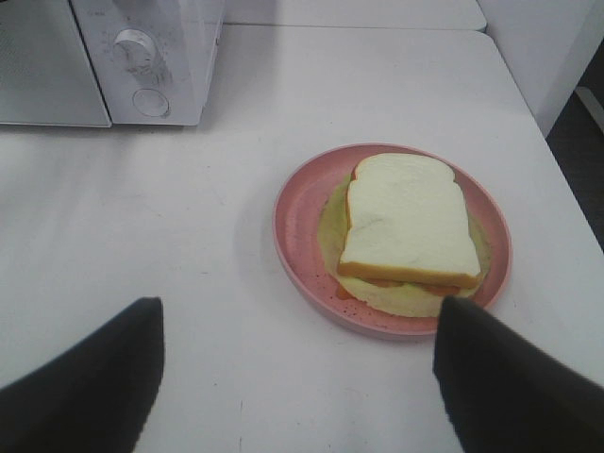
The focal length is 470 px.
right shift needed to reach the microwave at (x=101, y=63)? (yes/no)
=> no
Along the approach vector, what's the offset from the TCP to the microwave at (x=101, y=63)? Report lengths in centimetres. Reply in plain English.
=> The forward offset of the microwave at (x=101, y=63) from the gripper's fingertips along the approach axis is 37.9 centimetres.
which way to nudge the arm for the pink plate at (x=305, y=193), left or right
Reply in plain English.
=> Relative to the gripper, the pink plate at (x=305, y=193) is on the right.
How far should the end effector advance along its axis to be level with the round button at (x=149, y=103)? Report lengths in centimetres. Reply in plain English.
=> The round button at (x=149, y=103) lies ahead of the gripper tips, along the gripper axis, by 40.0 centimetres.
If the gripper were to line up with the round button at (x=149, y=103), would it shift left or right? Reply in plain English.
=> To reach the round button at (x=149, y=103), the hand has to go left.
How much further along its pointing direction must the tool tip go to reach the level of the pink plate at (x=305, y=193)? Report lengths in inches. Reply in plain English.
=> Counting only the direction the gripper points, the pink plate at (x=305, y=193) is ahead of the jaw tips by 13.2 inches.
